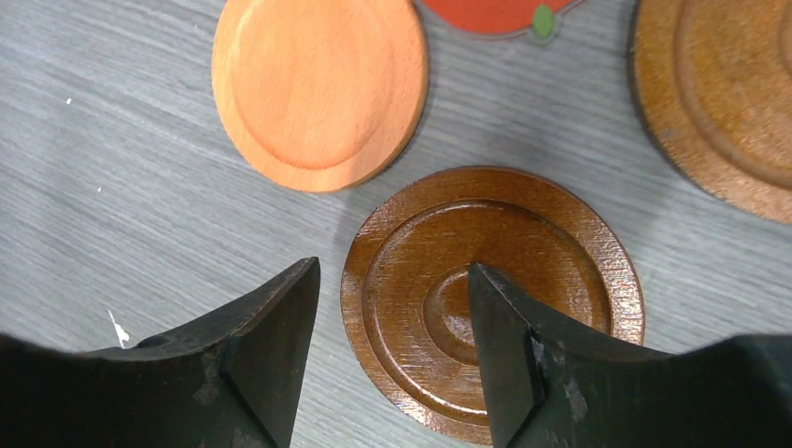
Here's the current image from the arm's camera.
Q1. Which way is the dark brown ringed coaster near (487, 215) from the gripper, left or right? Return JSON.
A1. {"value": "right"}

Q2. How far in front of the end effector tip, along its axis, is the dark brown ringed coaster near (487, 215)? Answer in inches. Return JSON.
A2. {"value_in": 0.4}

